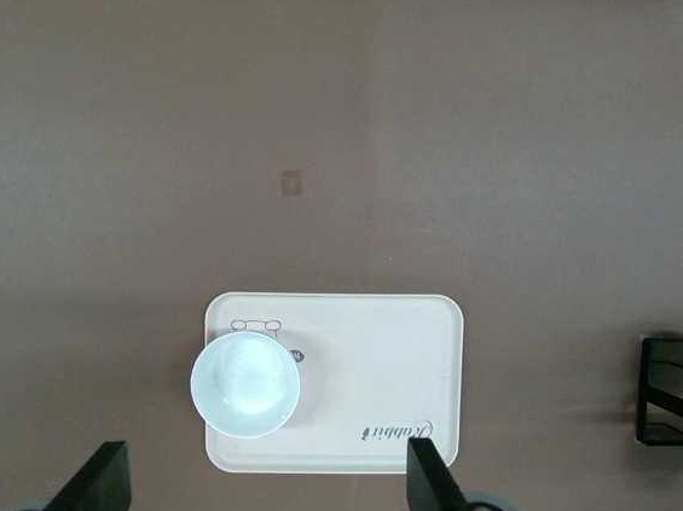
the pale cup camera depth	55.1 cm.
range to the tray	56.5 cm.
the pale cup width estimate	12.0 cm.
